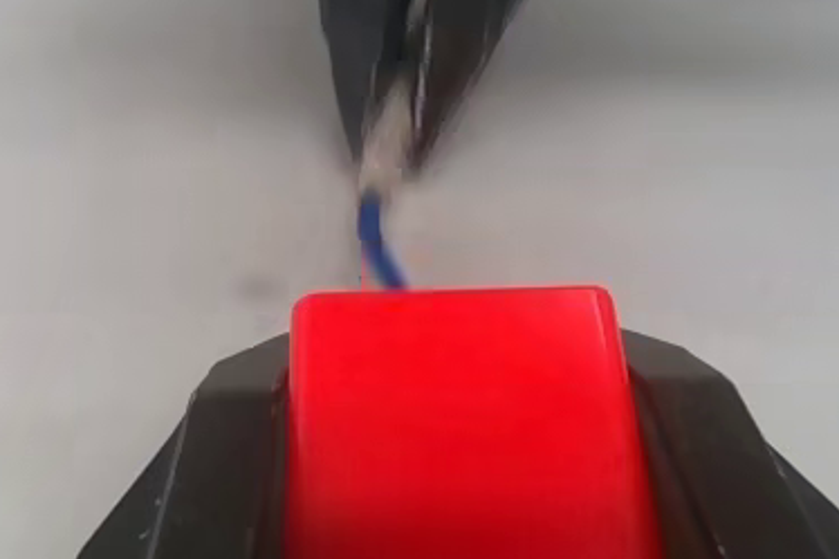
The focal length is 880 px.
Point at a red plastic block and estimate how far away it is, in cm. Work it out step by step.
Position in the image: (474, 517)
Edge pixels: (287, 495), (648, 487)
Apparent size = √((648 - 287)² + (495 - 487)²) = 361 px
True size ≈ 2.8 cm
Distance = focal length · true size / apparent size = 880 · 2.8 / 361 = 6.8 cm
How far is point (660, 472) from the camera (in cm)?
6.9
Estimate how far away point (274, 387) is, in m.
0.077
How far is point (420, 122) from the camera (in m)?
0.112
